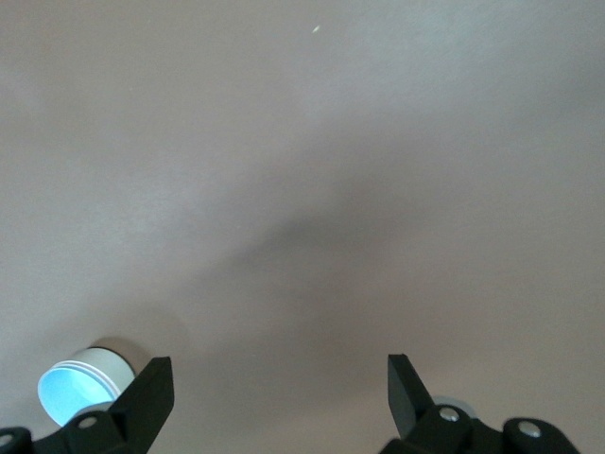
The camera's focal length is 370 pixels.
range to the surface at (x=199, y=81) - 38.2 centimetres
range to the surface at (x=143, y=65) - 38.9 centimetres
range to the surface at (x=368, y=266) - 41.1 centimetres
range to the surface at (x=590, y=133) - 32.4 centimetres
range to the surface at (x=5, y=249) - 51.1 centimetres
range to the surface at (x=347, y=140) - 36.9 centimetres
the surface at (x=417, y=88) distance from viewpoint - 34.0 centimetres
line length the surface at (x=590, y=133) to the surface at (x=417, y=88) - 15.8 centimetres
